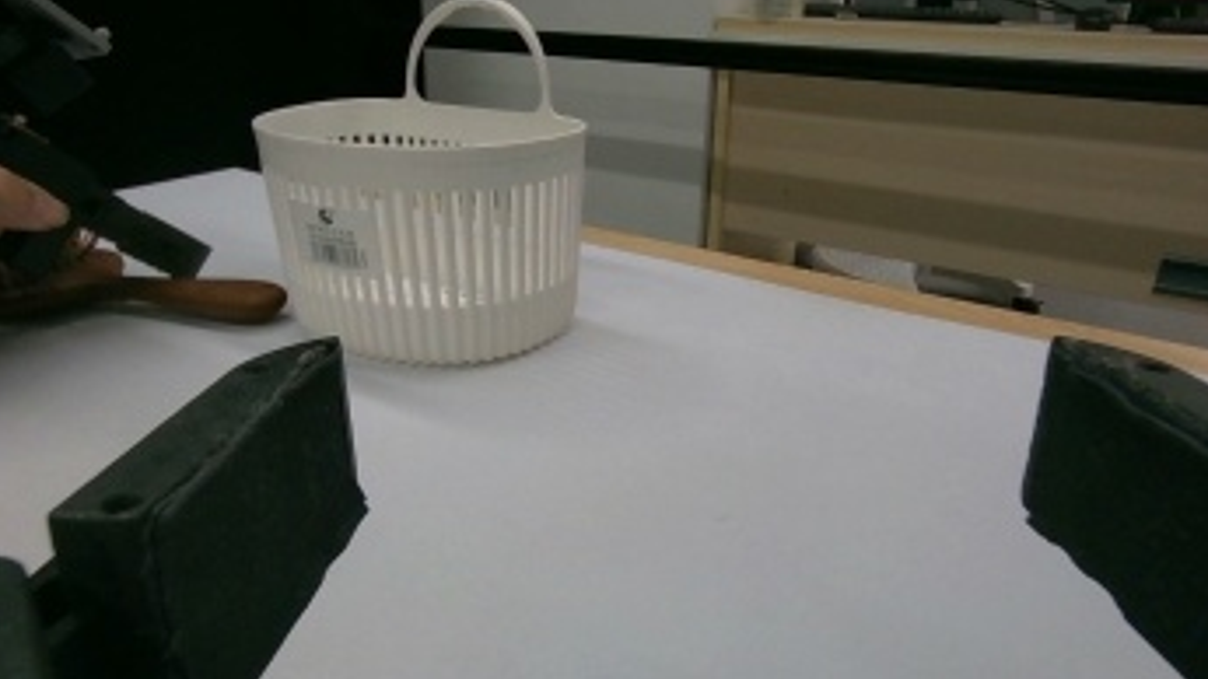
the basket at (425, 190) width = 5.6 in
